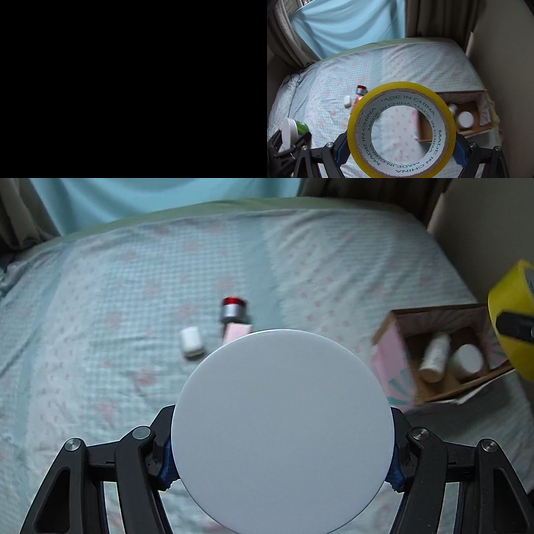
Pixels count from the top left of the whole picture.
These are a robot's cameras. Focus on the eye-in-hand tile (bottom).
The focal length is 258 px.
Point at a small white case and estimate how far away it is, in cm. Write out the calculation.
Position in the image: (192, 342)
Opposite edges: (187, 327), (196, 360)
Apparent size = √((196 - 187)² + (360 - 327)²) = 34 px
Real size ≈ 6.3 cm
Distance from the camera = focal length × real size / apparent size = 258 × 6.3 / 34 = 47.8 cm
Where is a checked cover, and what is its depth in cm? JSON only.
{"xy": [73, 353], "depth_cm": 41.0}
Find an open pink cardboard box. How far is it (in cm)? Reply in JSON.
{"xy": [390, 362], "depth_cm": 41.9}
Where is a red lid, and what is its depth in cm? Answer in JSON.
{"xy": [233, 302], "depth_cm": 47.6}
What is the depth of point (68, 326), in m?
0.44
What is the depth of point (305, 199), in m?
0.78
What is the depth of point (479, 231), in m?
0.68
